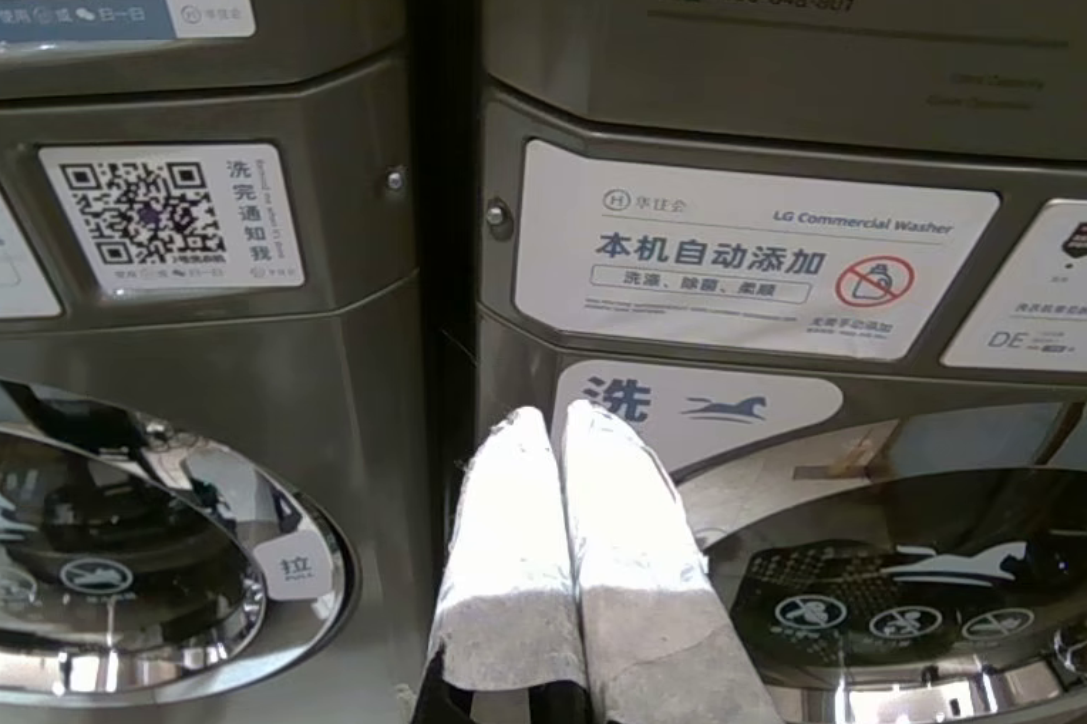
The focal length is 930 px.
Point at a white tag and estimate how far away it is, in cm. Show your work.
Position in the image: (676, 255)
Opposite edges: (520, 232), (949, 281)
Apparent size = sqrt((949 - 520)**2 + (281 - 232)**2) = 432 px
Physical size ~ 18.9 cm
Distance from the camera = focal length * physical size / apparent size = 930 * 18.9 / 432 = 40.7 cm
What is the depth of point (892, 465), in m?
0.535
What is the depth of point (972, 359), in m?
0.446
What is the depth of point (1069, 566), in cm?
64.8
